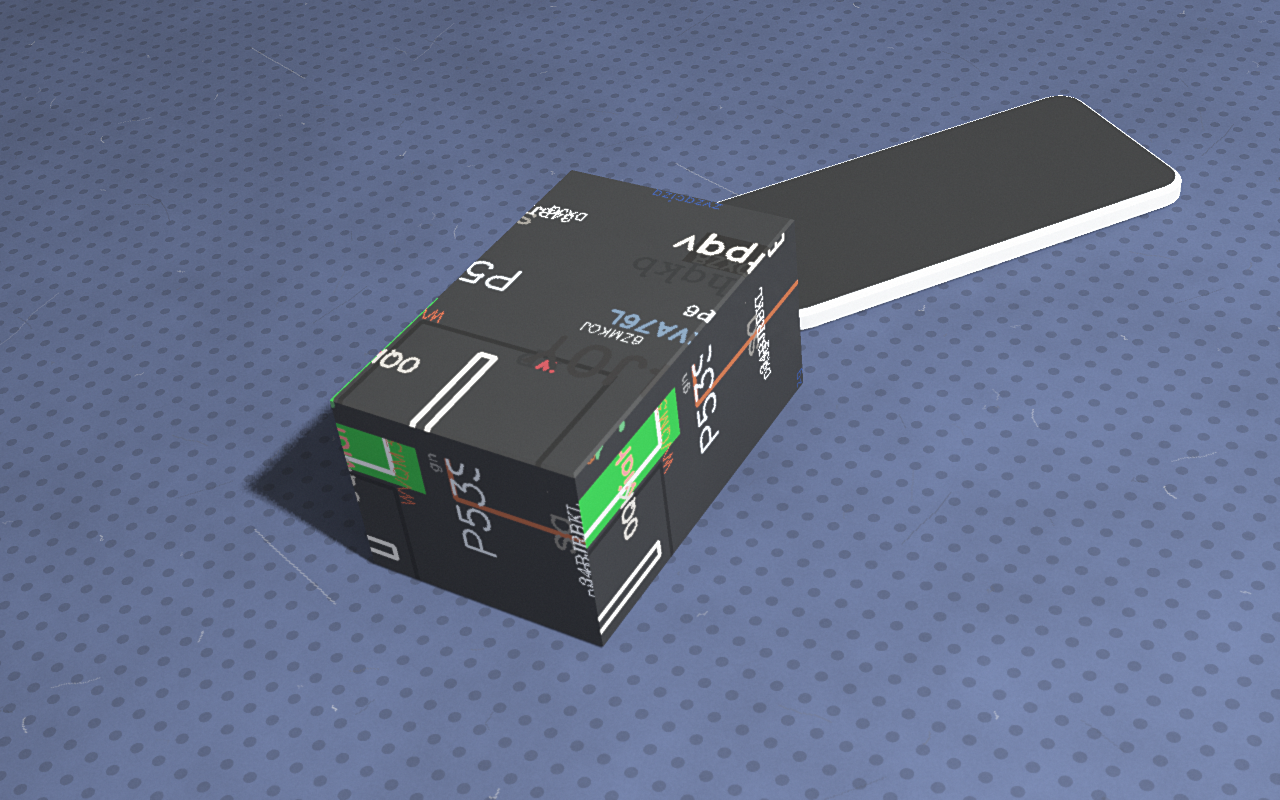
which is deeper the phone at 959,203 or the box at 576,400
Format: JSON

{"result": "phone"}

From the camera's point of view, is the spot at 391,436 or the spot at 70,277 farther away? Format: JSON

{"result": "spot at 70,277"}

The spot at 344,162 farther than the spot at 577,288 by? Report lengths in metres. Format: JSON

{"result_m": 0.188}

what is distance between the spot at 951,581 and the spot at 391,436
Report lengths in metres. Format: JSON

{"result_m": 0.152}

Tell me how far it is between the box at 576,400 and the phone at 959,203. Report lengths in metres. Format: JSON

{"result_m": 0.203}

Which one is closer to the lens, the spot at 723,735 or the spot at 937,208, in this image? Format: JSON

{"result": "spot at 723,735"}

